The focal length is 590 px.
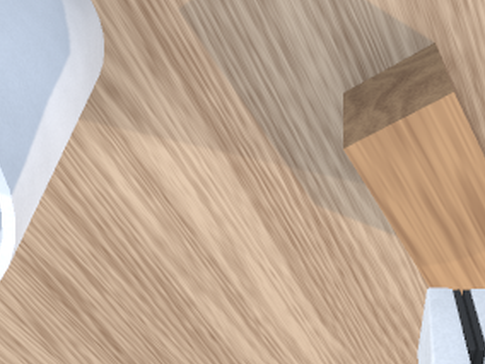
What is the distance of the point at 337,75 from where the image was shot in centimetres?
22.9

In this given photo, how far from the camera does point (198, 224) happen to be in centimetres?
27.4

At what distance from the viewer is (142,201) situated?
0.890ft

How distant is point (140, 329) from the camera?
0.314 m

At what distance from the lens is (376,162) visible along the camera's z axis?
19.3cm

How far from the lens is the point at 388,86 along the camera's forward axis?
0.211 metres
